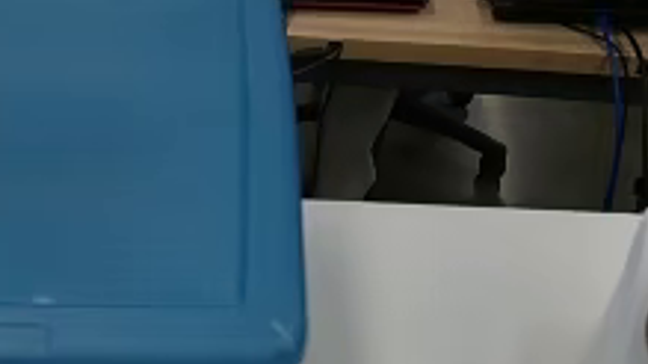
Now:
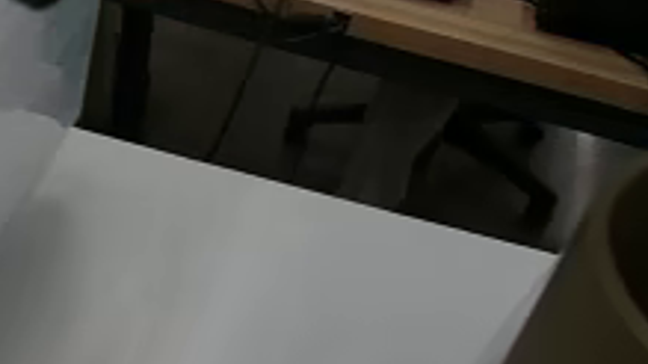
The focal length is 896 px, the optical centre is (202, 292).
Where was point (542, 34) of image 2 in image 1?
[500, 23]
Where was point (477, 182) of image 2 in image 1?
[429, 148]
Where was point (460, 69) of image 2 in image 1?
[442, 68]
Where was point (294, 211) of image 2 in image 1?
[409, 221]
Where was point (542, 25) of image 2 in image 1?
[498, 16]
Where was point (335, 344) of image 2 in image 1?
[485, 312]
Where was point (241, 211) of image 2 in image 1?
[371, 230]
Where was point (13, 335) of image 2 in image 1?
hidden
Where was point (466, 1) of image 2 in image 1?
[429, 9]
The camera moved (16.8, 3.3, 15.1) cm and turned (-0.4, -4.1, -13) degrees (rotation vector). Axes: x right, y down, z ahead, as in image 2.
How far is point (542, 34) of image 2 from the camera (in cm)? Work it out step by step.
Same point in image 1: (500, 23)
Lens distortion: small
Corrected for the turn = (500, 23) rotated by (0.4, 4.1, 13) degrees = (629, 92)
Parallax in x = 629 - 542 = 87 px
Pixels from centre = 629 - 202 = 427 px
Depth = (focal length * move right - pixels from centre * move ahead) / parallax = (896 * 16.8 - 427 * 15.1) / 87 = (15052.8 - 6447.7) / 87 = 8605.1 / 87 = 98.9 cm
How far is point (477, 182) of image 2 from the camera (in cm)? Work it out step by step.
Same point in image 1: (429, 148)
Lens distortion: small
Corrected for the turn = (429, 148) rotated by (0.4, 4.1, 13) degrees = (527, 202)
Parallax in x = 527 - 477 = 50 px
Pixels from centre = 527 - 202 = 325 px
Depth = (focal length * move right - pixels from centre * move ahead) / parallax = (896 * 16.8 - 325 * 15.1) / 50 = (15052.8 - 4907.5) / 50 = 10145.3 / 50 = 202.9 cm
